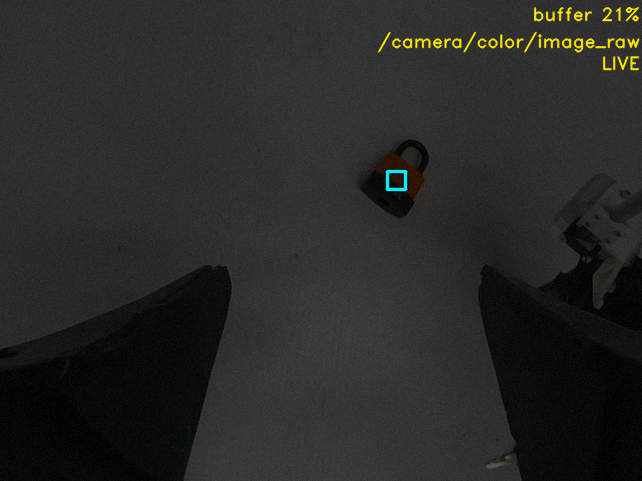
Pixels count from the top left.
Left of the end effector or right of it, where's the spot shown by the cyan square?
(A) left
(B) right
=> B
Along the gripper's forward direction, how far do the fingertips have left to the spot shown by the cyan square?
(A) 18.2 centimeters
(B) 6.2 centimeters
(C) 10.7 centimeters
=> A
